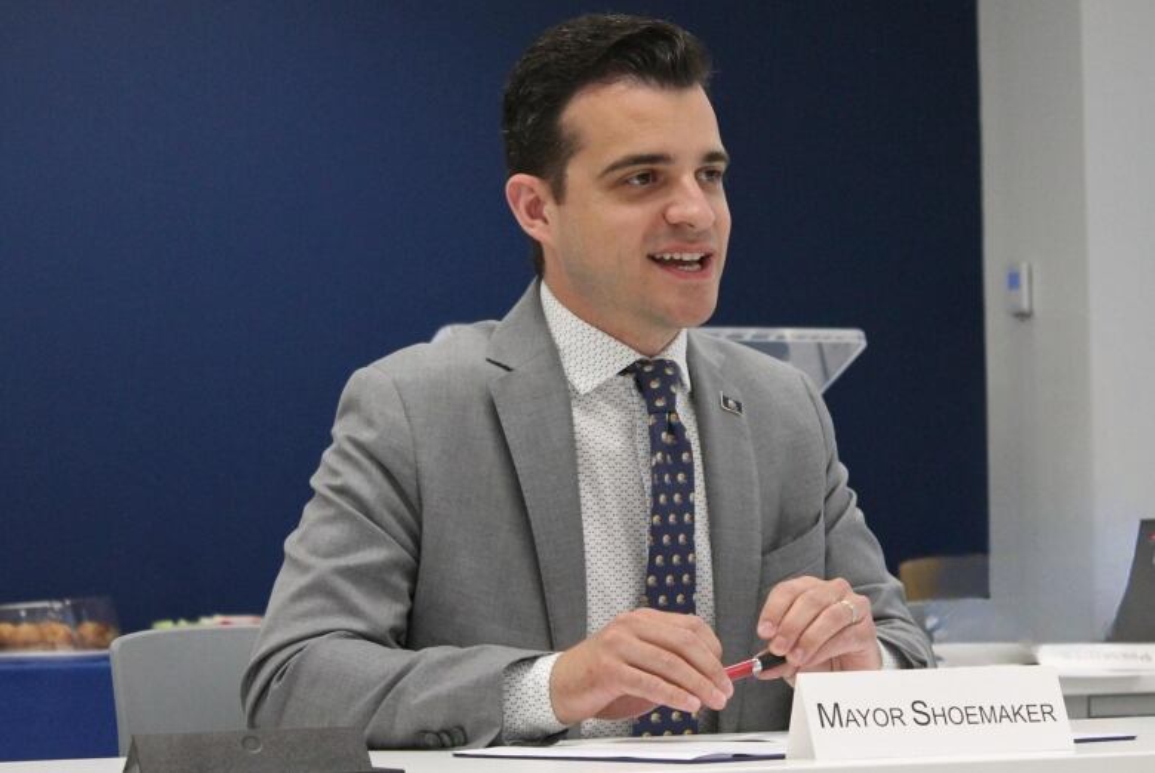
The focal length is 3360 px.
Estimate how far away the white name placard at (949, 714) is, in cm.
238.9
